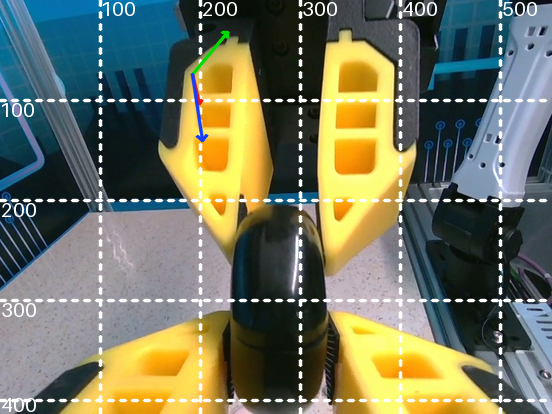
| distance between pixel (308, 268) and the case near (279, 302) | 0.009 meters |
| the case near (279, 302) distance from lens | 0.060 meters |
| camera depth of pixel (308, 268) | 0.065 meters |
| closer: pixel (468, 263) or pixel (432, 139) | pixel (468, 263) |
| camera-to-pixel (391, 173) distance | 0.083 meters |
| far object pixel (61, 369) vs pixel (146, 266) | pixel (146, 266) |
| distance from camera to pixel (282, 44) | 0.119 meters |
